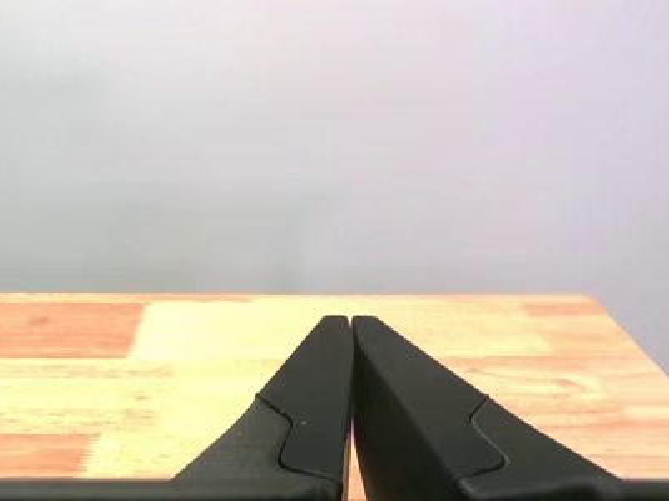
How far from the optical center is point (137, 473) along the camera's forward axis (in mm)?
347

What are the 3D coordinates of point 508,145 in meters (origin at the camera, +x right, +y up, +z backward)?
(0.268, 0.163, -1.029)

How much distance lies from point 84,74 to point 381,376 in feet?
3.178

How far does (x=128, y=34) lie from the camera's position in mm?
918

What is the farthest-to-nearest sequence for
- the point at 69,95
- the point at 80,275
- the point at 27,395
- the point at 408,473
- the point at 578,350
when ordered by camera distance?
1. the point at 80,275
2. the point at 69,95
3. the point at 578,350
4. the point at 27,395
5. the point at 408,473

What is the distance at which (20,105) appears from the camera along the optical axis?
945 millimetres

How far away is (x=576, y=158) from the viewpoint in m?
1.046

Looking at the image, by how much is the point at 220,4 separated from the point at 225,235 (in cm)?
35.5

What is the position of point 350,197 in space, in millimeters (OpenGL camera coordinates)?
(24, 85, -1044)

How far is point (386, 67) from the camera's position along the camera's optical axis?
0.966 metres

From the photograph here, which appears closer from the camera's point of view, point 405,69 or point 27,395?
point 27,395

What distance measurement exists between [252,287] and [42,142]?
0.400m

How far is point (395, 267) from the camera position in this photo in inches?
43.22

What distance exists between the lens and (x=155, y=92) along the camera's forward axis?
954 mm

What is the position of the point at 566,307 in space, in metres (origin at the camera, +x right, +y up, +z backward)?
(0.185, -0.045, -0.537)

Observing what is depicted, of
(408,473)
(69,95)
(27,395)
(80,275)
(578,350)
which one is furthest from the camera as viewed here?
(80,275)

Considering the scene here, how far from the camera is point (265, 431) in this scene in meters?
0.066

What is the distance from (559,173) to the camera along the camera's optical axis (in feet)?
3.458

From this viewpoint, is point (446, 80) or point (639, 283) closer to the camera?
point (446, 80)

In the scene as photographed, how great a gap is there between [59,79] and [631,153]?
884 mm

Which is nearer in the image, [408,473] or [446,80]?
[408,473]

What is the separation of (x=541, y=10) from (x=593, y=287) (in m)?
0.469

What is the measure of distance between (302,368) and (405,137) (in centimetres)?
95.3
